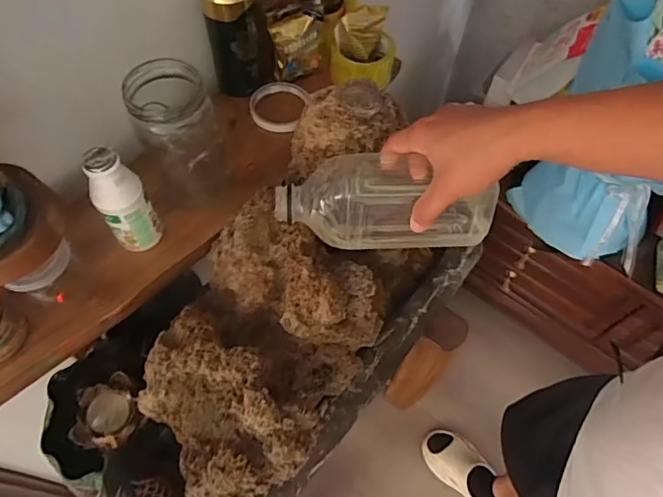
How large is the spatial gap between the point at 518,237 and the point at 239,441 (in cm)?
87.5

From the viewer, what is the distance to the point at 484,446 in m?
1.261

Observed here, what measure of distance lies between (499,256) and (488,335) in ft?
1.032

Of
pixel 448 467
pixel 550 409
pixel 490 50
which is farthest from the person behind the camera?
pixel 490 50

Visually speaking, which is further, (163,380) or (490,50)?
(490,50)

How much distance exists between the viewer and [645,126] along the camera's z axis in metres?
0.350

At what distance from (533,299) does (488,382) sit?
28.2 centimetres

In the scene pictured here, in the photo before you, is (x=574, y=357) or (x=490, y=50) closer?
(x=574, y=357)

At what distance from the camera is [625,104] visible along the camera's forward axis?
360 millimetres

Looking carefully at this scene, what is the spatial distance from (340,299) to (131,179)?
0.247 meters

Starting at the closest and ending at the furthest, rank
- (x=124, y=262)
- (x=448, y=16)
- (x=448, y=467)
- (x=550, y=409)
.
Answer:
(x=124, y=262) → (x=550, y=409) → (x=448, y=467) → (x=448, y=16)

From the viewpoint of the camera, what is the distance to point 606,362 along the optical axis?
1224 millimetres

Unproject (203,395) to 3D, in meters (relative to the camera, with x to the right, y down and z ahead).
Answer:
(-0.141, 0.163, 0.547)

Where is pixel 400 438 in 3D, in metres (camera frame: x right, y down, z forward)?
(0.185, 0.505, 1.305)

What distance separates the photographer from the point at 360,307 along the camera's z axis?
23.74 inches

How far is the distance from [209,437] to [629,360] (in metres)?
1.061

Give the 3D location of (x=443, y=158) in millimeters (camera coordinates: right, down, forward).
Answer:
(98, -78, 426)

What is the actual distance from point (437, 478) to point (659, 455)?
1.111 m

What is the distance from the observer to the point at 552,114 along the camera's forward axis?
37.6cm

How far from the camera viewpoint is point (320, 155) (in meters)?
0.573

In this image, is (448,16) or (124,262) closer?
(124,262)

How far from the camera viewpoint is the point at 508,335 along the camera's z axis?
1.435m

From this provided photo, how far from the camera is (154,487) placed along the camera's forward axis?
503mm
